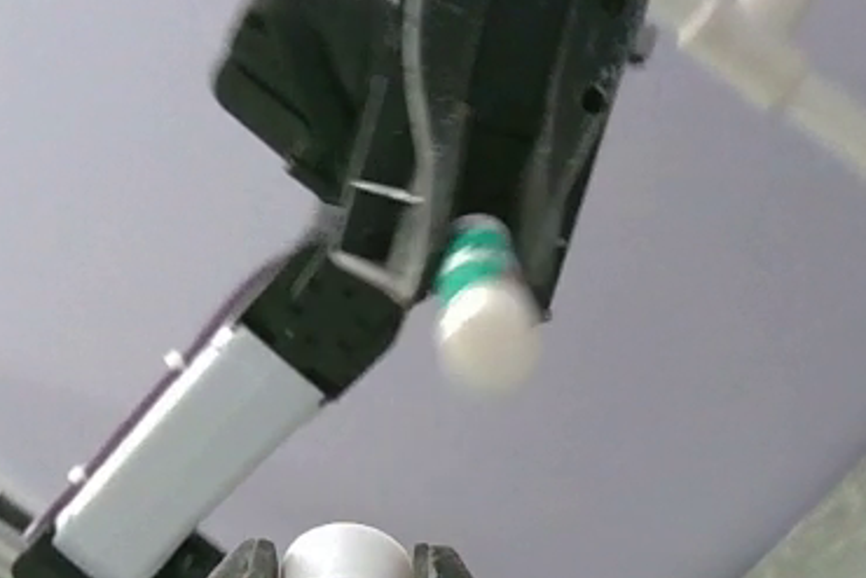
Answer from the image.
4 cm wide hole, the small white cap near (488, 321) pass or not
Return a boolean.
True

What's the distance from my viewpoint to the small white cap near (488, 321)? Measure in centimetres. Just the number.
19.4

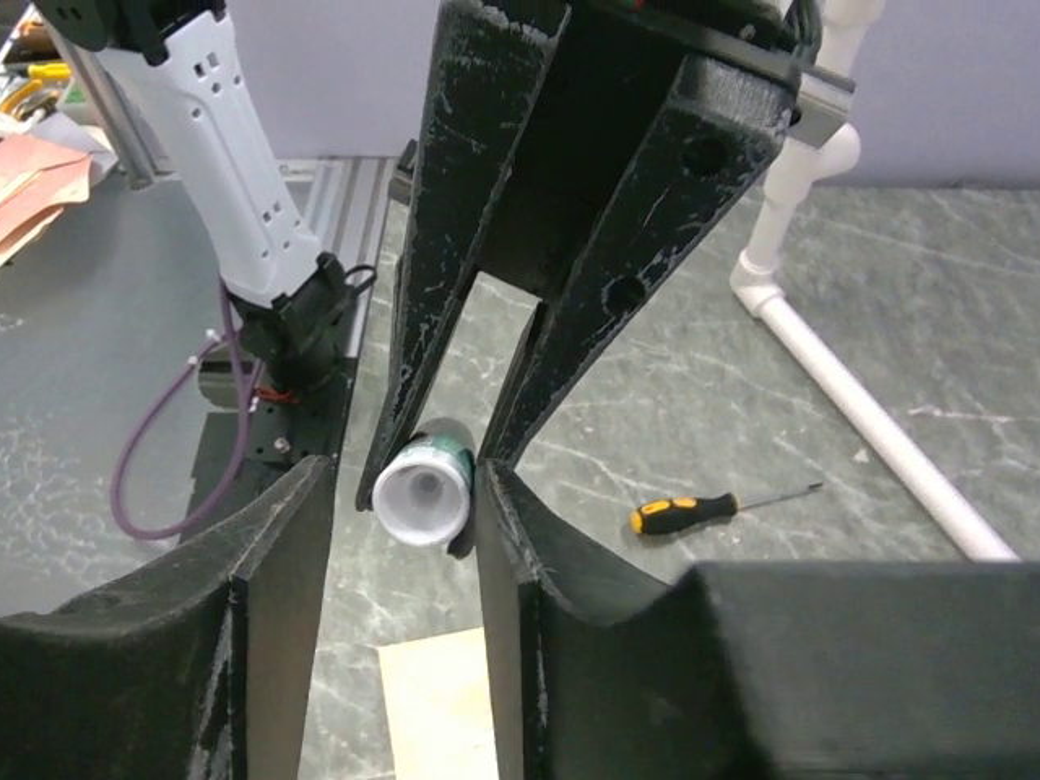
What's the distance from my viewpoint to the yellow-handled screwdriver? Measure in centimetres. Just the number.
53.8

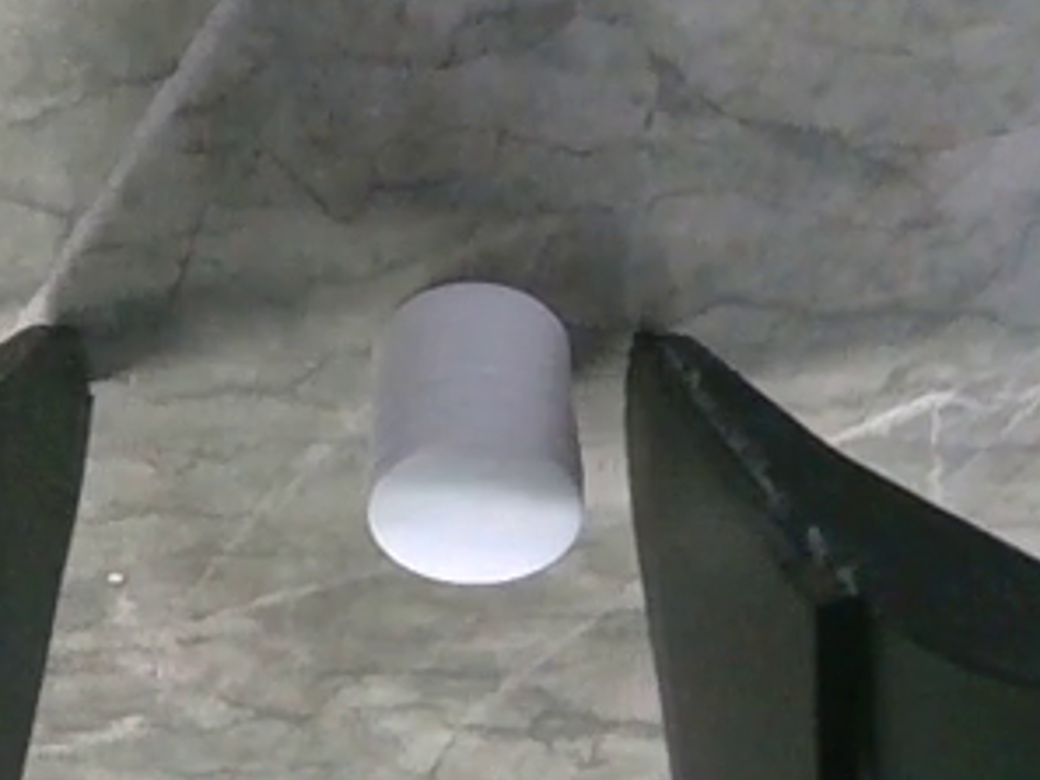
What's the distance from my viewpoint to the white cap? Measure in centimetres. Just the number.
13.3

